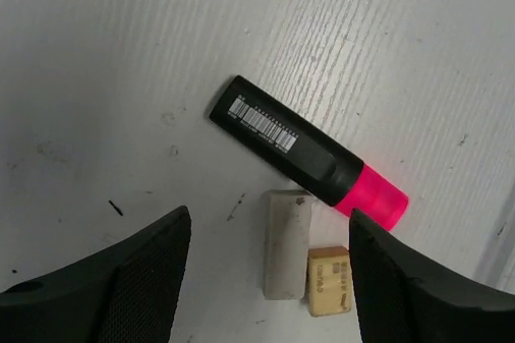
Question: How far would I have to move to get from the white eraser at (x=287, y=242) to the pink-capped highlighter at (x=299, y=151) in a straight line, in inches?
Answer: Somewhere around 1.8 in.

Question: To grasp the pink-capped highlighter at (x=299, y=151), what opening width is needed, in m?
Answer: About 0.026 m across.

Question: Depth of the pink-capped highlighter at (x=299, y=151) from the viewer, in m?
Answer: Somewhere near 0.182 m.

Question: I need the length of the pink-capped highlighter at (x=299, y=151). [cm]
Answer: Around 10.5 cm, longest side.

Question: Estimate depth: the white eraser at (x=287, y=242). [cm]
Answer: Maybe 19.6 cm.

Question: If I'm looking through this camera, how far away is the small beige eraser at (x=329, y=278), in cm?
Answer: 20.1 cm or so.

